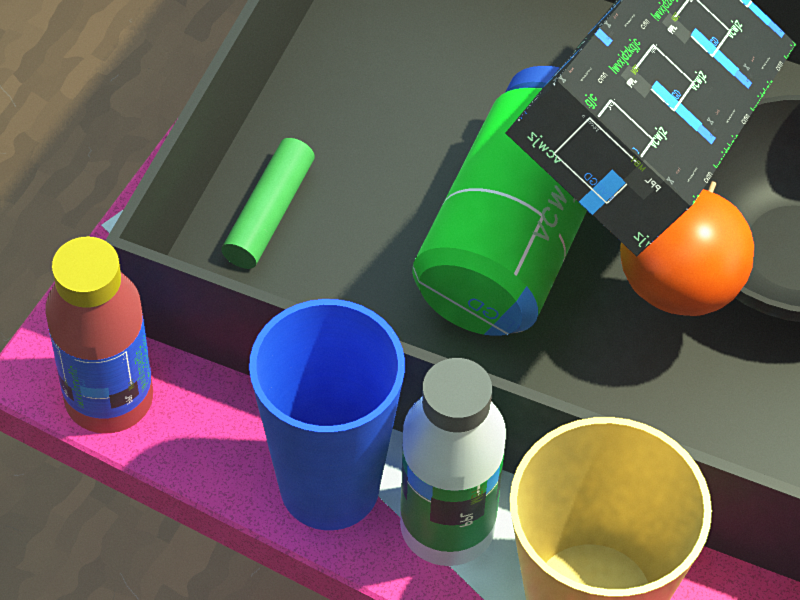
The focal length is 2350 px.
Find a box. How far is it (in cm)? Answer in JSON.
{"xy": [651, 108], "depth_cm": 105.7}
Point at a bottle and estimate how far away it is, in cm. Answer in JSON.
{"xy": [452, 465], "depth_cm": 103.3}
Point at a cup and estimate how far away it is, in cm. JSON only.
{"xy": [607, 513], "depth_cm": 109.4}
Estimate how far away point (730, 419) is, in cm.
115.4
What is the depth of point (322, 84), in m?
1.262
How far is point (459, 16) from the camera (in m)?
1.289
